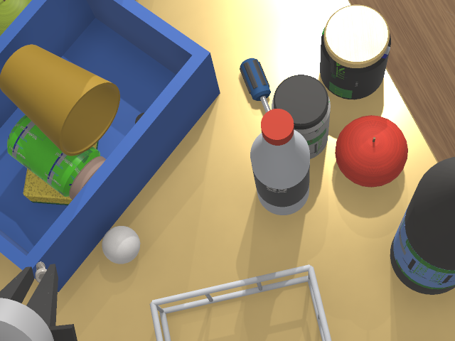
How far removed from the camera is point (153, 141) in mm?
984

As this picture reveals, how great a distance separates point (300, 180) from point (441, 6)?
1.086 m

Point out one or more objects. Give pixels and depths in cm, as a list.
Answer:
- bolt (40, 271): 78.3 cm
- bottle (281, 164): 87.1 cm

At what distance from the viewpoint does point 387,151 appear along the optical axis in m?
0.967

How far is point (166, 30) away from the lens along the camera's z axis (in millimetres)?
974

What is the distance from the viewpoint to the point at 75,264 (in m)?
1.015

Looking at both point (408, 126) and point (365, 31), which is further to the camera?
point (408, 126)

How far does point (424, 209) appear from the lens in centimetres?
76.9

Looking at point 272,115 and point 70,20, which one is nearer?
point 272,115

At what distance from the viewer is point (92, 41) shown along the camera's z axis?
1107 millimetres

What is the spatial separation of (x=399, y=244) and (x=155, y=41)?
1.165ft

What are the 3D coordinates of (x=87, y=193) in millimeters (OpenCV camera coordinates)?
(-145, 24, 930)

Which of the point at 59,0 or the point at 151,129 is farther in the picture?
the point at 59,0

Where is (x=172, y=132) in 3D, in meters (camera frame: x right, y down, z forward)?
(-0.062, -0.043, 1.018)

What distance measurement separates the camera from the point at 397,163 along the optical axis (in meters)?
0.975

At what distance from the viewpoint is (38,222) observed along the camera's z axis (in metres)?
1.048

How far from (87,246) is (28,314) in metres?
0.361

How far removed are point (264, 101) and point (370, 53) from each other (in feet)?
0.491
